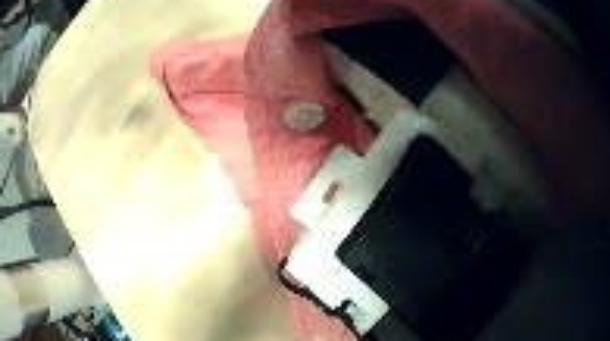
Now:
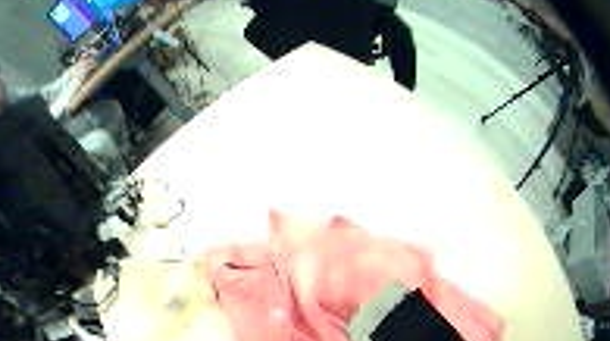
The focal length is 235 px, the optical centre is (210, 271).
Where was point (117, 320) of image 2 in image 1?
[65, 187]
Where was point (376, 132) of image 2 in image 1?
out of view
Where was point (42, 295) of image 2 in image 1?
moved
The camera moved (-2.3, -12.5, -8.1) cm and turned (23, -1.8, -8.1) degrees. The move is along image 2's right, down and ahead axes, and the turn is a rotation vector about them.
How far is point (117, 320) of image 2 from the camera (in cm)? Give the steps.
Same point in image 1: (65, 187)
Lens distortion: too large to triangulate
Estimated depth ≈ 45.7 cm
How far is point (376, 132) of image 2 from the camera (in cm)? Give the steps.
Same point in image 1: out of view, so can't triangulate
Estimated depth ≈ 29.3 cm
